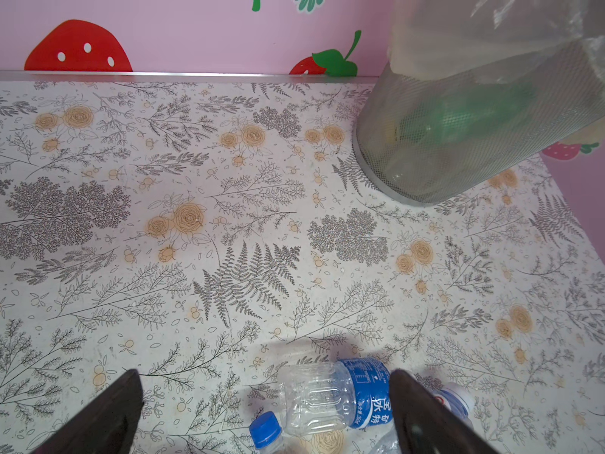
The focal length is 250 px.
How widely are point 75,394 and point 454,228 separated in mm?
563

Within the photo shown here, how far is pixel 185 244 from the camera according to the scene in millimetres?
323

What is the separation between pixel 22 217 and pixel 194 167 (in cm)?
22.1

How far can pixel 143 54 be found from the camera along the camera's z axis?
0.390m

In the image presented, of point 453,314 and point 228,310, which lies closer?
point 228,310

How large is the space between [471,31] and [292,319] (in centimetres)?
32.2

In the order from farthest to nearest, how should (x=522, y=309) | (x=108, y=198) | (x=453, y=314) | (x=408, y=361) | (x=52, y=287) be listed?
1. (x=522, y=309)
2. (x=453, y=314)
3. (x=408, y=361)
4. (x=108, y=198)
5. (x=52, y=287)

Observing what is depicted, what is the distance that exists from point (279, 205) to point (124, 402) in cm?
32.2

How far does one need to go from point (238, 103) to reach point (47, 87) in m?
0.286

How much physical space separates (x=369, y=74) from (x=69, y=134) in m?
0.555

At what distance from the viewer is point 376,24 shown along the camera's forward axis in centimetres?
48.1

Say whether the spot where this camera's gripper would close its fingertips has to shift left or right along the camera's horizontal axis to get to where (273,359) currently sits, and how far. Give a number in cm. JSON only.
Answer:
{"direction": "left", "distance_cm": 2.5}

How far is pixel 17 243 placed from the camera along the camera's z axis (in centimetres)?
26.4

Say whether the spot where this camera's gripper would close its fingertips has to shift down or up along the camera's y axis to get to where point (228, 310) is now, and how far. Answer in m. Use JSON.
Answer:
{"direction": "down", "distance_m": 0.046}

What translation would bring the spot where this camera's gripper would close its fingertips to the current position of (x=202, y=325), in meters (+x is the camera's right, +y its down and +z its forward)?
(-0.111, 0.060, 0.202)

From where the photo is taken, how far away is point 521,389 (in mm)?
388

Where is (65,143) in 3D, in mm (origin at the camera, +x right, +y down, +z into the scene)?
(-336, -111, 321)

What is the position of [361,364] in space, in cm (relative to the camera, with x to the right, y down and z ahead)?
(6.3, 14.4, 29.0)

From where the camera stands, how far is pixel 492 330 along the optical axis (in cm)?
41.0

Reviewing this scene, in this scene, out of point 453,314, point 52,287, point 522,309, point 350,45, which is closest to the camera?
point 52,287

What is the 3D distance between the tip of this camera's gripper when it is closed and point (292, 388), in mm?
198

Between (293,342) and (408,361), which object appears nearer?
(293,342)

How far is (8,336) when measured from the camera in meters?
0.232

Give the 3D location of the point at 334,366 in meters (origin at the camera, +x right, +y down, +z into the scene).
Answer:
(0.033, 0.145, 0.284)

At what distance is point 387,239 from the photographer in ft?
1.361

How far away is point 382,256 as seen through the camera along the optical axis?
1.318 feet

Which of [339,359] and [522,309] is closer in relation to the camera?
[339,359]
